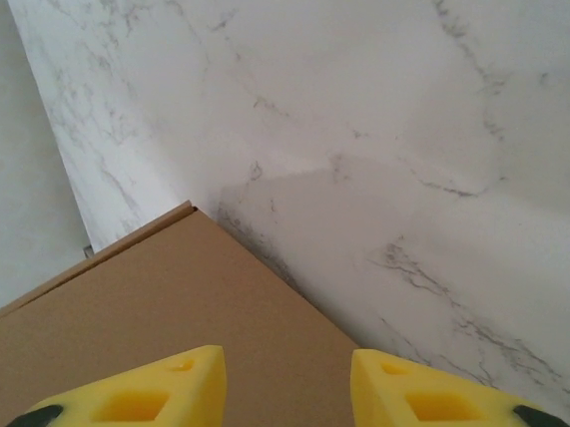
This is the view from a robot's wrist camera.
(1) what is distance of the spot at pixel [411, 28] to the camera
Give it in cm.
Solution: 11.5cm
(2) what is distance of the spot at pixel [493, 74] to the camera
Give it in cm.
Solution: 10.3cm
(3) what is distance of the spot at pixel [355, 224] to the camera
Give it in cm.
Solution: 16.2cm
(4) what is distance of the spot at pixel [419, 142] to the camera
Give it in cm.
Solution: 12.6cm
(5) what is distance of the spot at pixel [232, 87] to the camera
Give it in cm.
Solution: 19.2cm
